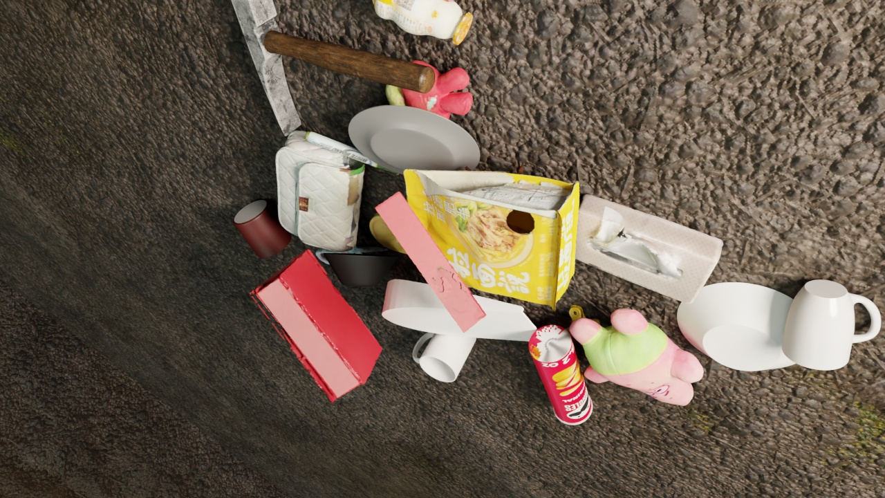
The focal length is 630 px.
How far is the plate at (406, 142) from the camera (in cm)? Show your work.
Opposite edges: (350, 140), (475, 140)
True size across the view ≈ 16.6 cm
Size in pixels = 475 - 350 = 125 px
Depth = focal length · true size / size in pixels = 630 · 16.6 / 125 = 83.7 cm
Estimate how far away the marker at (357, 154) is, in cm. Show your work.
Opposite edges: (304, 137), (399, 174)
True size across the view ≈ 14.9 cm
Size in pixels = √((399 - 304)² + (174 - 137)²) = 102 px
Depth = focal length · true size / size in pixels = 630 · 14.9 / 102 = 92.0 cm
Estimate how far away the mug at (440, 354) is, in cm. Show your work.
Opposite edges: (412, 351), (471, 351)
True size across the view ≈ 10.8 cm
Size in pixels = 471 - 412 = 59 px
Depth = focal length · true size / size in pixels = 630 · 10.8 / 59 = 115.3 cm
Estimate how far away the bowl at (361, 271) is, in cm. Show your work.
Opposite edges: (326, 259), (398, 257)
True size across the view ≈ 11.9 cm
Size in pixels = √((398 - 326)² + (259 - 257)²) = 72 px
Depth = focal length · true size / size in pixels = 630 · 11.9 / 72 = 104.1 cm
